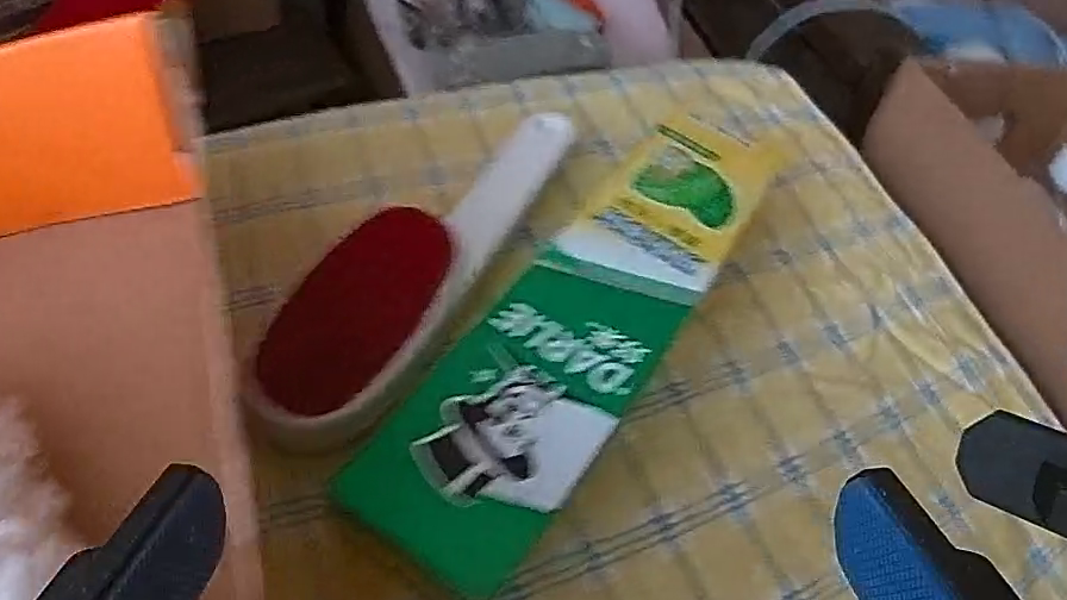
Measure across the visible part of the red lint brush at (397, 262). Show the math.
True size ~ 5.0 cm
Edges: (353, 230), (459, 307)
Size in the image = sqrt((459 - 353)**2 + (307 - 230)**2) = 131 px
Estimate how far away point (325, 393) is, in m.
0.230
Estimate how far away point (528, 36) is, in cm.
63.9
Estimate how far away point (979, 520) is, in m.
0.249
